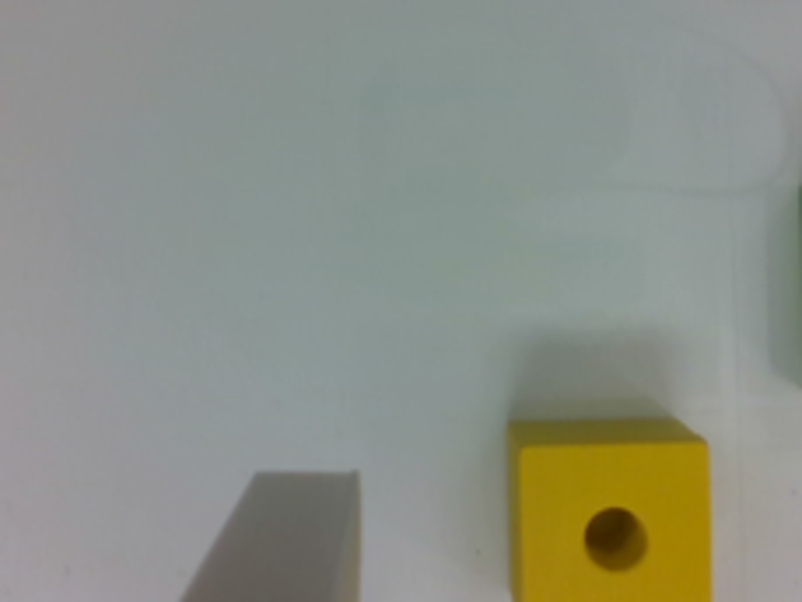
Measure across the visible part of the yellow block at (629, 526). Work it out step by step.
Actual size ≈ 4.9 cm
Edge pixels: (511, 529), (710, 524)
Apparent size = sqrt((710 - 511)^2 + (529 - 524)^2) = 199 px
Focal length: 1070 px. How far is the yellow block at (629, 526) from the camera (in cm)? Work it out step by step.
Distance from the camera = focal length * actual size / apparent size = 1070 * 4.9 / 199 = 26.3 cm
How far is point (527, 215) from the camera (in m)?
0.29
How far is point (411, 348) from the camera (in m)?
0.29
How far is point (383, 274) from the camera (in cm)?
29.3
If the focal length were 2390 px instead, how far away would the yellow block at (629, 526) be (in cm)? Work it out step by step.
Distance from the camera = focal length * actual size / apparent size = 2390 * 4.9 / 199 = 58.8 cm
